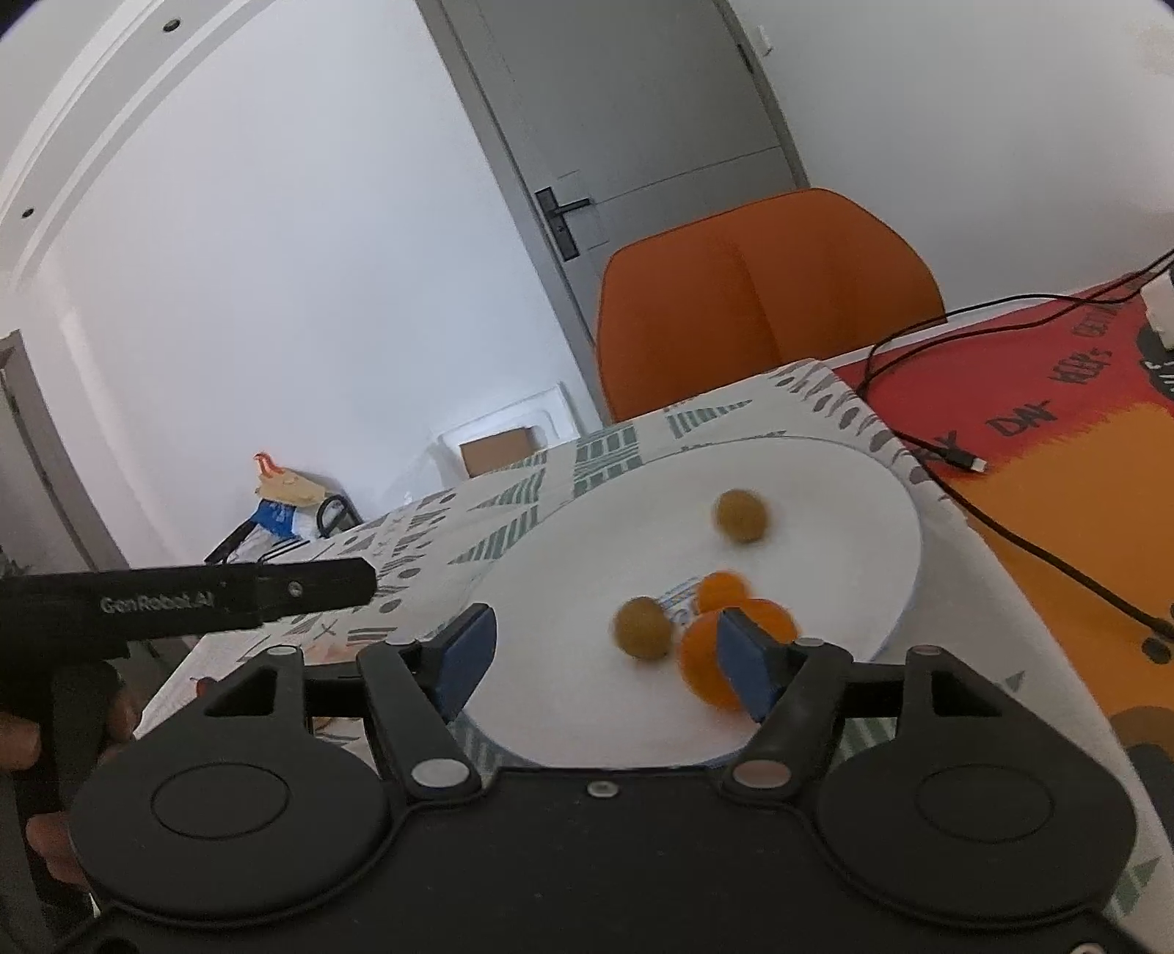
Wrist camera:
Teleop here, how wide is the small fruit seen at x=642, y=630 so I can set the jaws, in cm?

roughly 2.3 centimeters

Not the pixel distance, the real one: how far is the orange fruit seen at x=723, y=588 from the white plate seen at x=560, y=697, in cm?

The distance is about 8.1 centimeters.

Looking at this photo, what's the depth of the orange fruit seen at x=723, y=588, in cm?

The camera is 21.8 centimeters from the orange fruit seen at x=723, y=588.

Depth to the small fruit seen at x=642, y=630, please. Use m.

It's 0.219 meters away.

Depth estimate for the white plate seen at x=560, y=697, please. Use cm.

Around 21.6 centimeters.

